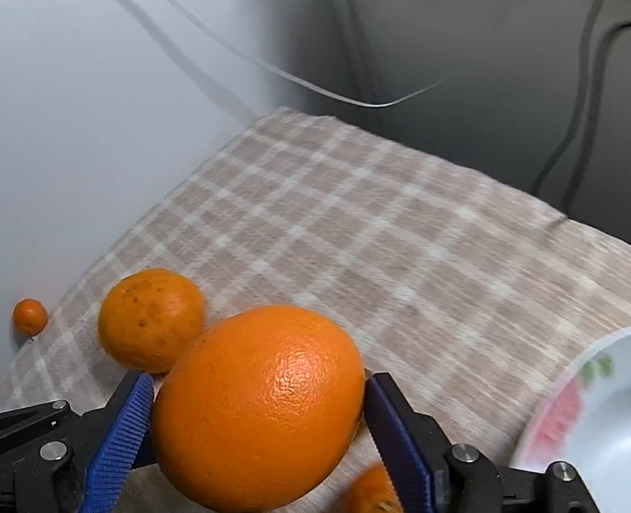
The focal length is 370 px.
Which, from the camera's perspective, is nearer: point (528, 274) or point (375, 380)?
point (375, 380)

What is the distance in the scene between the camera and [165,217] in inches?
13.37

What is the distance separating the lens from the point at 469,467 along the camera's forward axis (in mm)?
66

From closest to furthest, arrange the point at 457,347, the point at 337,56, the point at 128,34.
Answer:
the point at 457,347 → the point at 128,34 → the point at 337,56

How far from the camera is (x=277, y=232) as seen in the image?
0.284 metres

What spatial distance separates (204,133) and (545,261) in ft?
1.115

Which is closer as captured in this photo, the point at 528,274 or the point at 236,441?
the point at 236,441

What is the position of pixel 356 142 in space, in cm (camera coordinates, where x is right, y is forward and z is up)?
(3.9, 33.1, 10.3)

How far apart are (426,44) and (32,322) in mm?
507

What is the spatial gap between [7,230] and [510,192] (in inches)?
16.93

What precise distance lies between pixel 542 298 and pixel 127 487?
271 mm

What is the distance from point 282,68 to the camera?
1.326 ft

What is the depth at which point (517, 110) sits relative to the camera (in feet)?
1.092

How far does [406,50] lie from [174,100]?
10.70 inches

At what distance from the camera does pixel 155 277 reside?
0.716 feet

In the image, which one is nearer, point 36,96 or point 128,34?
point 36,96

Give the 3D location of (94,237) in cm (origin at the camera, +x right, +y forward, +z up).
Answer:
(-22.1, 33.1, 2.2)

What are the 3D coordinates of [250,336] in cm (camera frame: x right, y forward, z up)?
(-1.8, 10.1, -2.2)

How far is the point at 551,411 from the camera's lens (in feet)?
0.413

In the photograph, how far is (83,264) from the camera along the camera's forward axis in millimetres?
332

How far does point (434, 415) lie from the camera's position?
16.9cm

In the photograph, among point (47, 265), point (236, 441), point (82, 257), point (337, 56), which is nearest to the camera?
point (236, 441)

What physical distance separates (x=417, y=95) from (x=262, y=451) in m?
0.448
